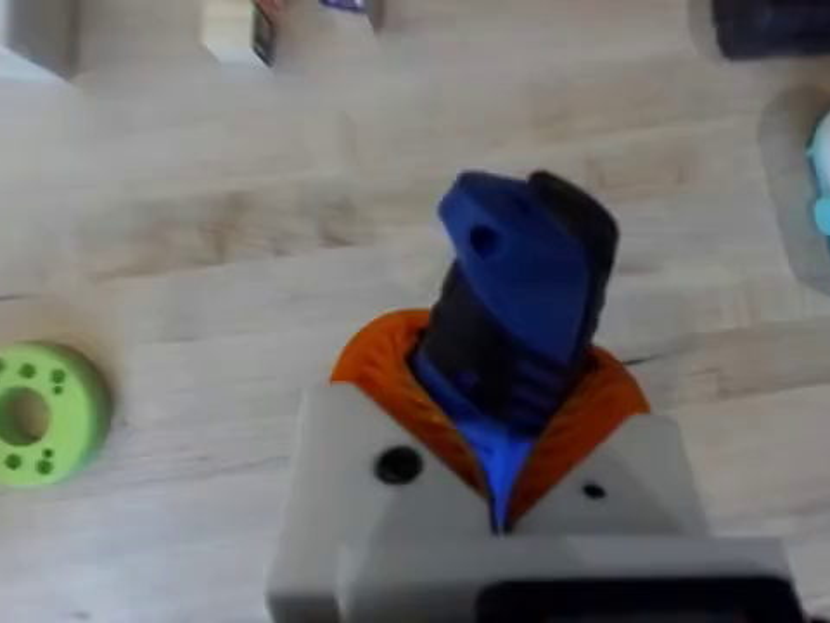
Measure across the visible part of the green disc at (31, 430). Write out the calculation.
Physical span: about 8.9 cm
Edge pixels: (31, 345), (31, 487)
Span in the image = 487 - 345 = 142 px
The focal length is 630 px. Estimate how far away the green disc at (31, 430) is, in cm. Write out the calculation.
Depth = focal length * physical span / span in the image = 630 * 8.9 / 142 = 39.5 cm
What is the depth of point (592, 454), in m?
0.14
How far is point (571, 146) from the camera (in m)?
0.42
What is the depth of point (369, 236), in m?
0.42
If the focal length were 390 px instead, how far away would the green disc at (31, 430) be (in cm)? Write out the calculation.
Depth = focal length * physical span / span in the image = 390 * 8.9 / 142 = 24.4 cm
